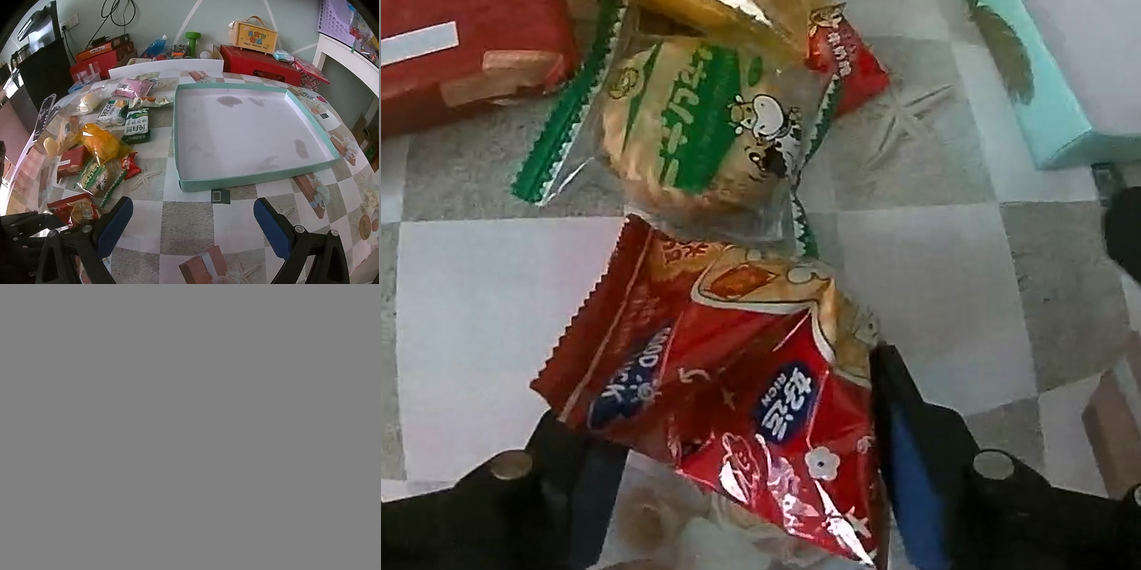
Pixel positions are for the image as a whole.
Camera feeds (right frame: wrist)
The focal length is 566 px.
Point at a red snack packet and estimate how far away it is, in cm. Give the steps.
Position in the image: (738, 365)
Edges: (588, 295), (874, 435)
Size in the image = sqrt((874 - 588)^2 + (435 - 295)^2) = 318 px
Real size: about 5.5 cm
Distance from the camera = focal length * real size / size in the image = 566 * 5.5 / 318 = 9.8 cm
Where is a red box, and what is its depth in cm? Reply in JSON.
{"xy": [445, 42], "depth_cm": 12.4}
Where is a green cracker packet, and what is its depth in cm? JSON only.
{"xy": [703, 126], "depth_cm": 13.9}
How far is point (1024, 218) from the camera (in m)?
0.18
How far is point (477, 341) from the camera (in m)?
0.13
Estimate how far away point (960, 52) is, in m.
0.20
